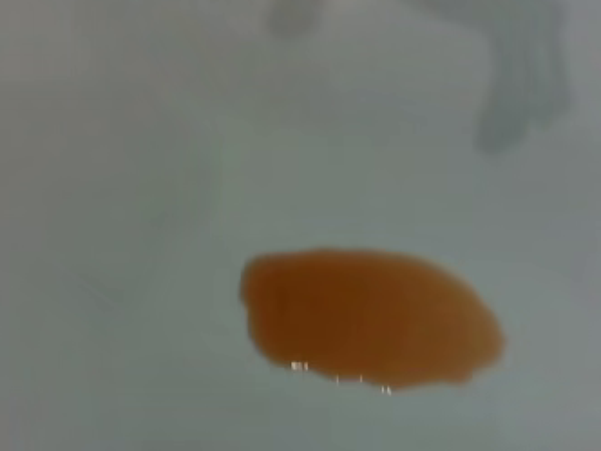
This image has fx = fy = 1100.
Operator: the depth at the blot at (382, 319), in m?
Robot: 0.276
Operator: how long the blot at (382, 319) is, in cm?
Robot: 6.6
